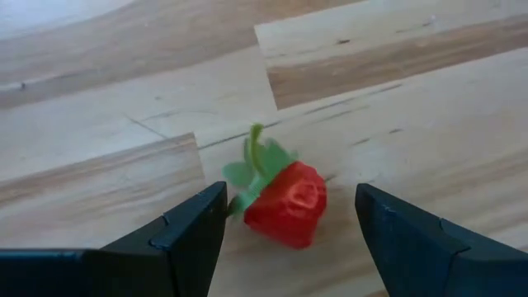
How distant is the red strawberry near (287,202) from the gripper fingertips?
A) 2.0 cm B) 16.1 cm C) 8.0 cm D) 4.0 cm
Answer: A) 2.0 cm
